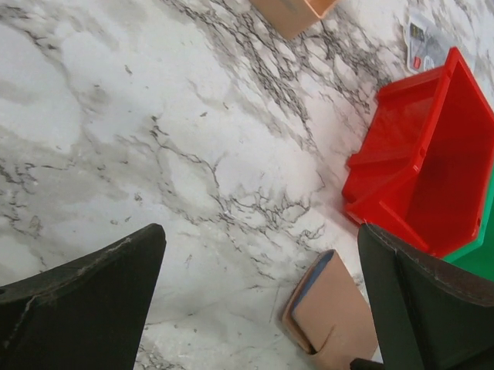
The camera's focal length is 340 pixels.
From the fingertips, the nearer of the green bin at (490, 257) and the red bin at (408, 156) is the red bin.
